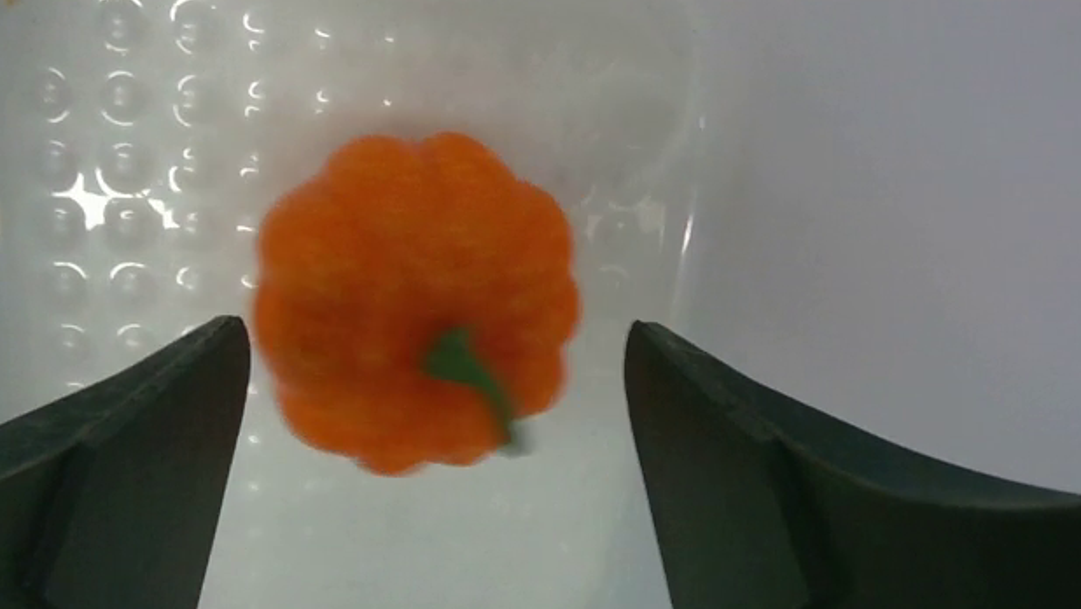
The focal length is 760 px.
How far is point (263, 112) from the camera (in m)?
0.21
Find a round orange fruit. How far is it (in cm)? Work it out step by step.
Pixel: (413, 298)
Edge pixels: (395, 137), (435, 462)
Apparent size = sqrt((435 - 395)^2 + (462 - 137)^2) = 327 px
Real size: about 7.8 cm
Distance = focal length * real size / apparent size = 760 * 7.8 / 327 = 18.1 cm
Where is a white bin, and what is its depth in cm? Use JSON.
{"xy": [938, 83], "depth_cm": 23.8}
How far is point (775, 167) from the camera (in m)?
0.24
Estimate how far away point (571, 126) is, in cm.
22.4
